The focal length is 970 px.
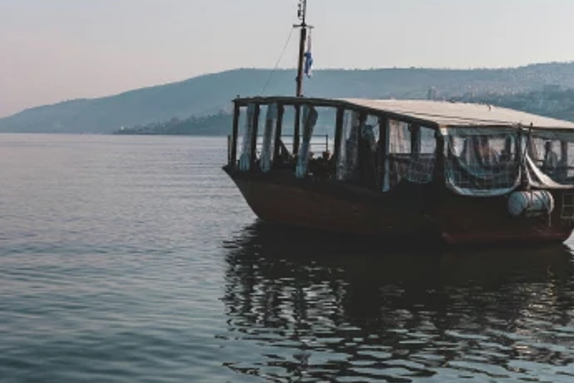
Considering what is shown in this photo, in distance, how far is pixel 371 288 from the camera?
28.3 m

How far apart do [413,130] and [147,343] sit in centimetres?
1723

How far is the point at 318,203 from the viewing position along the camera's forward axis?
38.2 m

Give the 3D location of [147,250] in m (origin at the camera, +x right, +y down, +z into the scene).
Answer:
(-5.27, 2.22, 38.28)

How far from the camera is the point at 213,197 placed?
230 feet

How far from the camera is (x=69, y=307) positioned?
82.5 feet

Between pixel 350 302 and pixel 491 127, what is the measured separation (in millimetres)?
10696

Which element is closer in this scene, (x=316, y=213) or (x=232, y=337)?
(x=232, y=337)

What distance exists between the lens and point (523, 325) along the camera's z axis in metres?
23.0

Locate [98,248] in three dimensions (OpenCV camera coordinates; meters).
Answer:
(-7.11, 2.15, 38.55)

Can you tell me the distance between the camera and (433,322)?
2325 centimetres

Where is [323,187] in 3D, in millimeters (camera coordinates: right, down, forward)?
(1426, -162, 37409)

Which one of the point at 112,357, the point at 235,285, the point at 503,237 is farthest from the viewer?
the point at 503,237

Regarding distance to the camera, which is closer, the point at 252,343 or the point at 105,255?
the point at 252,343

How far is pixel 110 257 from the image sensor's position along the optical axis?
118ft

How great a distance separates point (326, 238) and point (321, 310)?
15.0 metres

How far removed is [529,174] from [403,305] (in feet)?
37.6

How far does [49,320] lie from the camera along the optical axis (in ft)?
76.4

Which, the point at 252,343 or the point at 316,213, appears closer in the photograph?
the point at 252,343

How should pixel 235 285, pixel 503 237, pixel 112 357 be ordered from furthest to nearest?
pixel 503 237 → pixel 235 285 → pixel 112 357

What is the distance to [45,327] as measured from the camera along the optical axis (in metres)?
22.4

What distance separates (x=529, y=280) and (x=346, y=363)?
515 inches

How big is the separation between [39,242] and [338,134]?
1299 centimetres
